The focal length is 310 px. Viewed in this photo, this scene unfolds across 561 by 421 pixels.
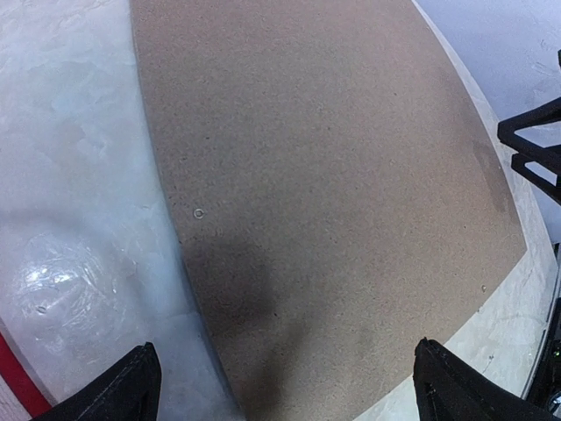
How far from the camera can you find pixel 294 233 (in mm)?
141

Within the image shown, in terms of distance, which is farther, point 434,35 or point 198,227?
point 434,35

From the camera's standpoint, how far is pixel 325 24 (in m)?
0.195

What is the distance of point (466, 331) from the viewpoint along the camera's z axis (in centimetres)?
18.2

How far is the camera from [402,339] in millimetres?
154

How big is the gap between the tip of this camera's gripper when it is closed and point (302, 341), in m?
0.036

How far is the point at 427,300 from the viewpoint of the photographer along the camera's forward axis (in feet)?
0.556

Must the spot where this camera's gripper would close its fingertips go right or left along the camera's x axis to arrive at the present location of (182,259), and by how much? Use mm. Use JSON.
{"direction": "left", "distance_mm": 40}

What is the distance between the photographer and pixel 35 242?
0.091 meters

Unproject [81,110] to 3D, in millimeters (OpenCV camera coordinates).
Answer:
(-87, -43, 111)

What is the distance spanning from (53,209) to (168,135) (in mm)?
58

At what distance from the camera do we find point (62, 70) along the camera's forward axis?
0.359 feet

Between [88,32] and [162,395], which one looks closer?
[162,395]

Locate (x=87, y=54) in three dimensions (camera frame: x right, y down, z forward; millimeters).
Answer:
(-94, -76, 116)

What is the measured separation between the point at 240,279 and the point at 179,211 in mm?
37

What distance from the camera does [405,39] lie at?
245 millimetres

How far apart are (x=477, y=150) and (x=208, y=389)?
11.26 inches

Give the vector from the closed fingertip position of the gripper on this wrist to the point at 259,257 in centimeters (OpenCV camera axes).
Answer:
(-1.1, -3.1, 3.6)

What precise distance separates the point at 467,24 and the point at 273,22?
1.072ft

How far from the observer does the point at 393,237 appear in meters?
0.168

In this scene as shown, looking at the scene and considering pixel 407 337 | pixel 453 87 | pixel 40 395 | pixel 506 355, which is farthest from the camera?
pixel 453 87

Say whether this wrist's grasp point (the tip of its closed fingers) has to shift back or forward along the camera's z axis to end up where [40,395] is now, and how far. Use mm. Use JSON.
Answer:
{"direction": "back", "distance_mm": 18}

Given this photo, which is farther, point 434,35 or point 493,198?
point 434,35

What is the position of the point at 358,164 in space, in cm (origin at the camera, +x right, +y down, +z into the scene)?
(4.3, -2.6, 17.0)

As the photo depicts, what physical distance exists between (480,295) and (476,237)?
4.6 centimetres

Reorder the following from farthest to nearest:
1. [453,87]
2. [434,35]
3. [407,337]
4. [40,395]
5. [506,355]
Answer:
[434,35]
[453,87]
[506,355]
[407,337]
[40,395]

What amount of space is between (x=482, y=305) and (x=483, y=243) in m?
0.051
